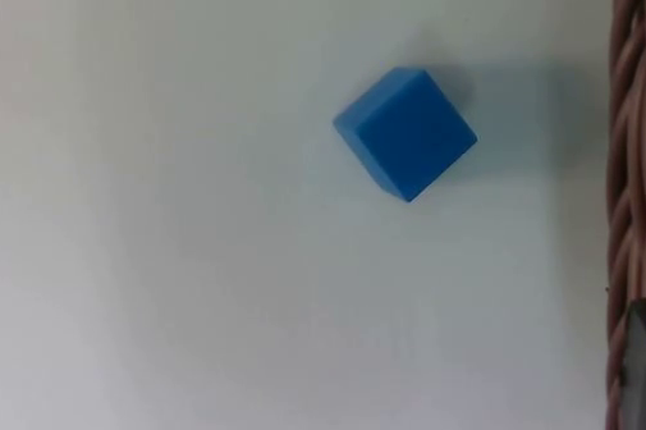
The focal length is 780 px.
(1) Please work out how wide the small blue cube is. Measure in centimetres. Roughly is fine.
Solution: 3
(2) How far into the scene is the small blue cube, counting from the camera? Measure in centimetres. Roughly is fine.
Solution: 24
